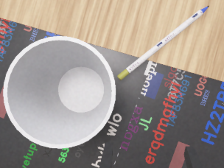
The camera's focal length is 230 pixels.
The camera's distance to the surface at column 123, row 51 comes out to 27.5 cm.
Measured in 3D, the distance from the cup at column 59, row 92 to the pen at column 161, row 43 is 13.5 cm.
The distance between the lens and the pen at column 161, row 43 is 26.6 cm.
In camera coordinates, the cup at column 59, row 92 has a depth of 27.5 cm.
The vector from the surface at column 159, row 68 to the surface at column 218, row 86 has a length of 7.6 cm.
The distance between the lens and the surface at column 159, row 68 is 27.5 cm.
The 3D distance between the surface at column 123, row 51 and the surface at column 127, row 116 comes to 7.9 cm.
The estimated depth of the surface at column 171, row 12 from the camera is 27.3 cm.
